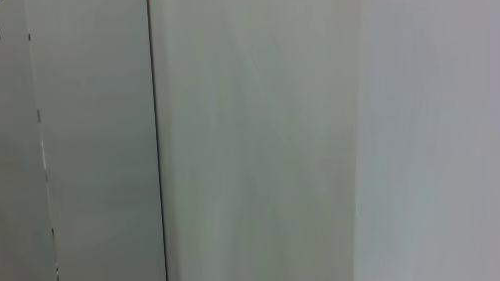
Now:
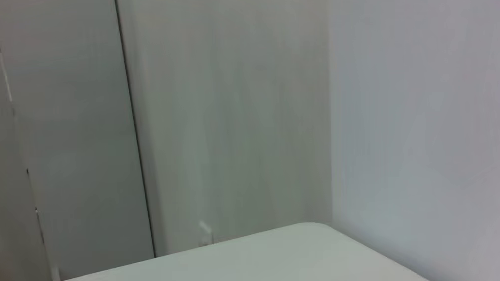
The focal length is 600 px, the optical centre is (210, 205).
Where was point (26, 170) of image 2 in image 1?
[52, 234]
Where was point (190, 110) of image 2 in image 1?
[216, 190]
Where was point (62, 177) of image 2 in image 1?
[86, 243]
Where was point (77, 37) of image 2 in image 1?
[113, 112]
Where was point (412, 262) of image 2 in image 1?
out of view
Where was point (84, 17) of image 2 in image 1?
[122, 94]
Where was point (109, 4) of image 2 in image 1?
[147, 83]
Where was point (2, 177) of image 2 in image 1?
[28, 239]
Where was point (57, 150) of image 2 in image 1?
[84, 217]
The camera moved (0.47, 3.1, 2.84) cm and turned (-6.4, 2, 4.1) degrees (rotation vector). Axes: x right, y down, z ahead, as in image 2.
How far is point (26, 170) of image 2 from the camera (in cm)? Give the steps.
In image 1: (52, 234)
Lens distortion: small
Without the rotation = (52, 234) rotated by (6.4, -2, -4.1) degrees = (30, 179)
Disparity in y = 179 - 170 = 9 px, too small to triangulate
Estimated depth: about 208.2 cm
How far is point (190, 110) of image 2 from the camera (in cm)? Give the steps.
In image 1: (216, 190)
Lens distortion: small
Without the rotation = (216, 190) rotated by (6.4, -2, -4.1) degrees = (191, 123)
Disparity in y = 123 - 110 = 13 px
Pixels from centre = 123 - 205 = -82 px
Depth = (focal length * move down - pixels from centre * move ahead) / disparity = (600 * 3.1 - (-82) * 2.84) / 13 = (1860 - (-232.88)) / 13 = 2092.88 / 13 = 161.0 cm
